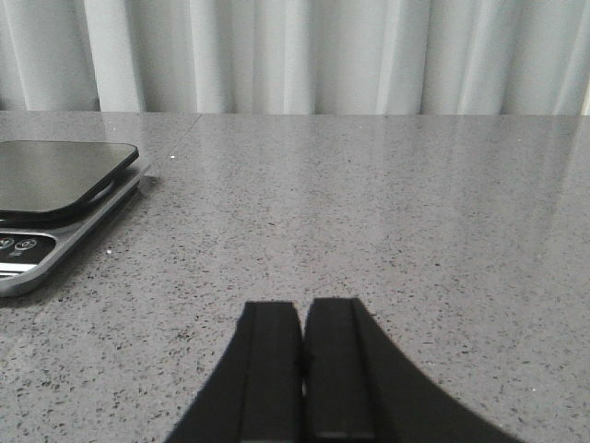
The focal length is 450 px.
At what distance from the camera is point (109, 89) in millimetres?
682

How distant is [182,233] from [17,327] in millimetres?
124

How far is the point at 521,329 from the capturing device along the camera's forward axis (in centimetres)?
24.7

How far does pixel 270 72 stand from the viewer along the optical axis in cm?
68.9

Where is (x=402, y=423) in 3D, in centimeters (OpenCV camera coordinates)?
(1.6, 3.0, 6.4)

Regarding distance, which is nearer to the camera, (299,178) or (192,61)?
(299,178)

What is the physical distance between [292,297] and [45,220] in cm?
16.7

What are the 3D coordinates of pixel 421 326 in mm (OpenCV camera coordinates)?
(71, 63, 248)

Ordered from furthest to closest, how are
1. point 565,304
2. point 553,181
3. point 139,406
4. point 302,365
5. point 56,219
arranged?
point 553,181, point 56,219, point 565,304, point 139,406, point 302,365

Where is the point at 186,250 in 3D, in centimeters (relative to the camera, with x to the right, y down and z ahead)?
(-7.4, 2.8, 31.9)

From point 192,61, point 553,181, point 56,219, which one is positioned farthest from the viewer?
point 192,61

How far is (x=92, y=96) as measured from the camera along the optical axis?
0.718 metres

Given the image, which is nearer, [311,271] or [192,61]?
[311,271]

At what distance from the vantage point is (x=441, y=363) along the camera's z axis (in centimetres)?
22.3

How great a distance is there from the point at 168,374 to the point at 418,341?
0.126m

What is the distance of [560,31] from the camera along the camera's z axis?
2.090 feet

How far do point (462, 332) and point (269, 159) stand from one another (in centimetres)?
30.5

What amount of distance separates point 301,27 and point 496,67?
287mm

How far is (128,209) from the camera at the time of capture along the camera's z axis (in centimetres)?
37.8

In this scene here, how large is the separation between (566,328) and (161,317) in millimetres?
220

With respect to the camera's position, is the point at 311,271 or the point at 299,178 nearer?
the point at 311,271

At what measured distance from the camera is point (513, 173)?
0.461m

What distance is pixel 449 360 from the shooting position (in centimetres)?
22.5
